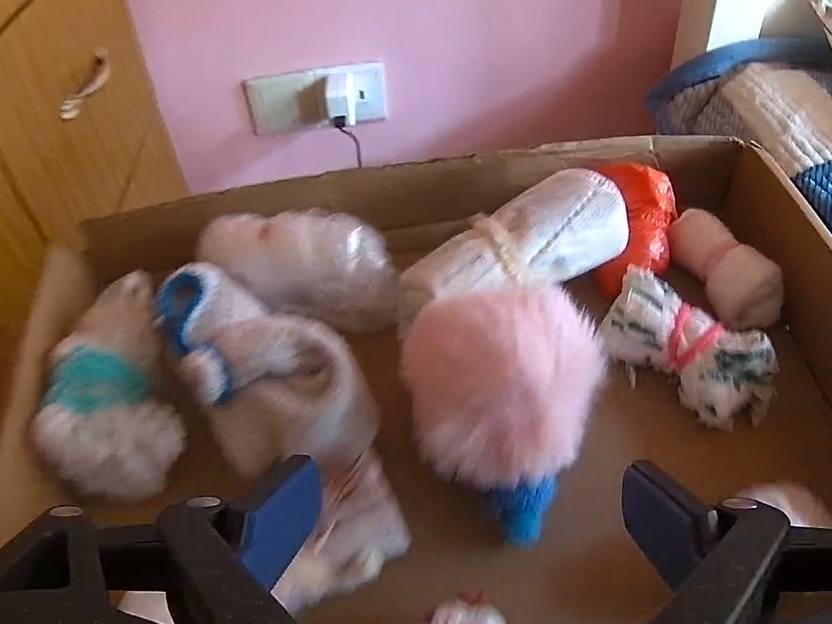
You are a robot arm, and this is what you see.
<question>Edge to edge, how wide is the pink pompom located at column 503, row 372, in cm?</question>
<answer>Roughly 6.2 cm.</answer>
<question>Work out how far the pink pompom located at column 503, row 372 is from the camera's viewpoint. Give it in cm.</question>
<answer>Roughly 17.7 cm.</answer>
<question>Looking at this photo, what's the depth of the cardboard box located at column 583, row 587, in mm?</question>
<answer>Roughly 189 mm.</answer>
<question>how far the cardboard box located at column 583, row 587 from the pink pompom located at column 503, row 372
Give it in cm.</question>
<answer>Roughly 7.5 cm.</answer>
